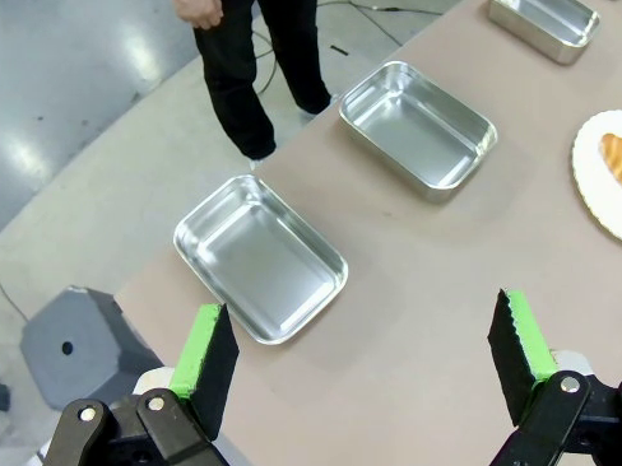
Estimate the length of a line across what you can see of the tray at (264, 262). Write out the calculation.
Actual span ≈ 13.0 cm
Edge pixels: (217, 296), (301, 219)
Span in pixels = √((301 - 217)² + (296 - 219)²) = 114 px
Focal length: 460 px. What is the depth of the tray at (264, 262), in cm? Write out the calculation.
Depth = focal length × actual span / span in pixels = 460 × 13.0 / 114 = 52.5 cm
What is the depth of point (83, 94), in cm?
192.3
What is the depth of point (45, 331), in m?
0.963
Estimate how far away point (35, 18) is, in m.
2.254
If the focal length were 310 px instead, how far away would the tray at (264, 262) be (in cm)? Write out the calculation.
Depth = focal length × actual span / span in pixels = 310 × 13.0 / 114 = 35.4 cm
